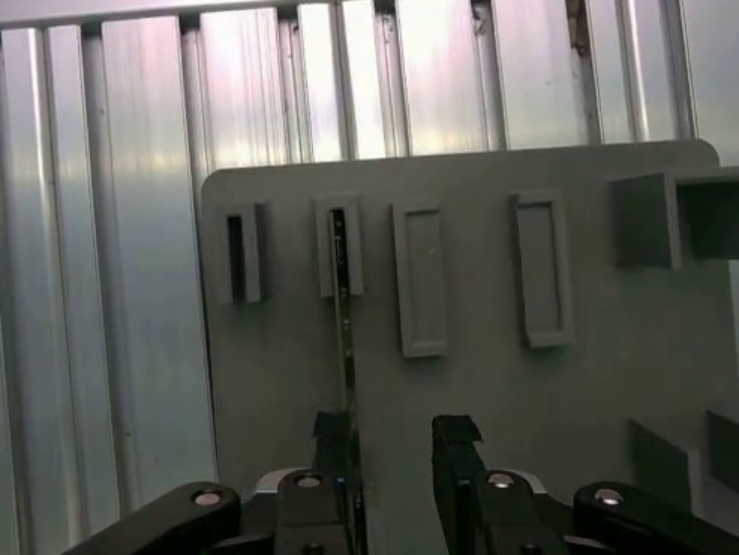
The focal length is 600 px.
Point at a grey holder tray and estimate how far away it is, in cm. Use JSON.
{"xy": [520, 300], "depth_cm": 22.9}
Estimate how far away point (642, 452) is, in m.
0.222
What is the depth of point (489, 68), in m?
0.244
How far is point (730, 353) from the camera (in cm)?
23.3
